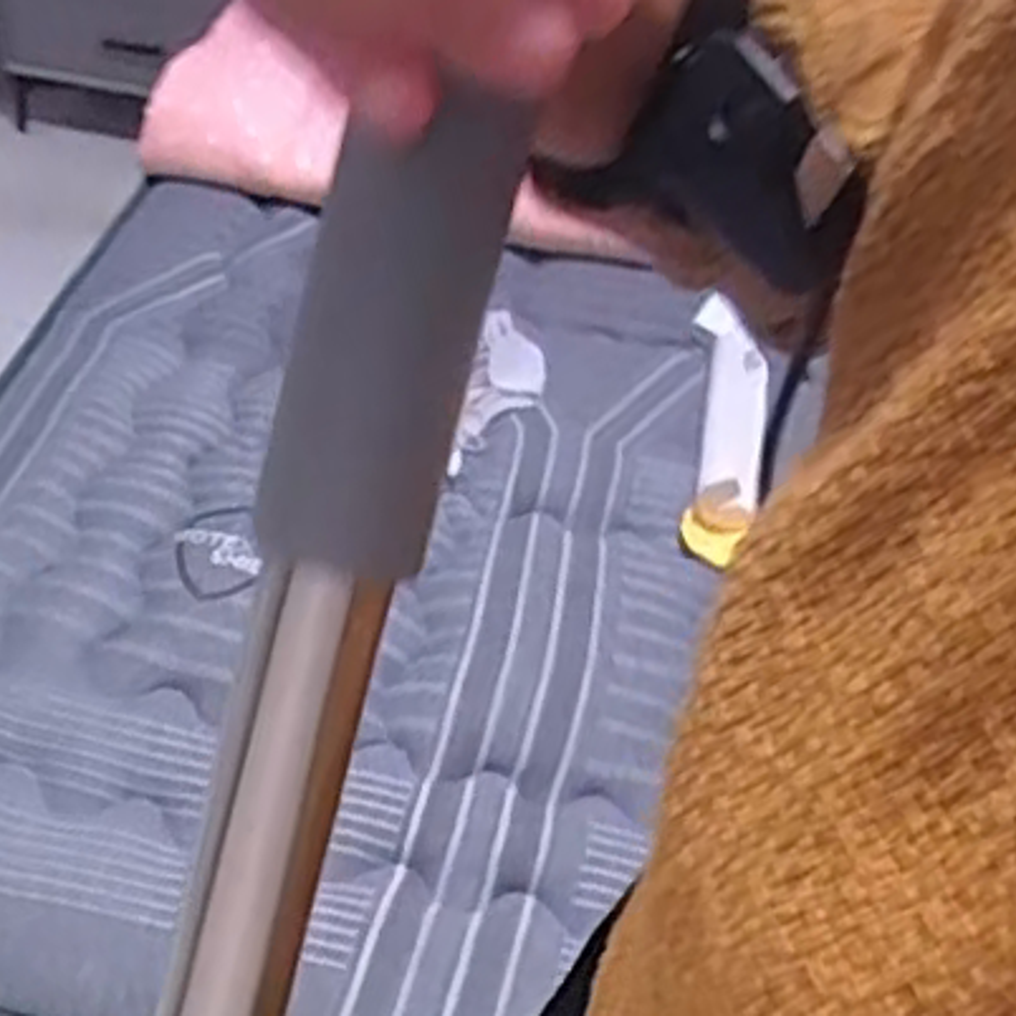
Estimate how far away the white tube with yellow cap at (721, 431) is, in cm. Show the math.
Endpoints: (733, 309), (714, 569)
Real span ~ 22.0 cm
Apparent span = sqrt((733 - 714)**2 + (569 - 309)**2) = 261 px
Focal length ~ 1410 px
Depth = focal length * real span / apparent span = 1410 * 22.0 / 261 = 118.9 cm
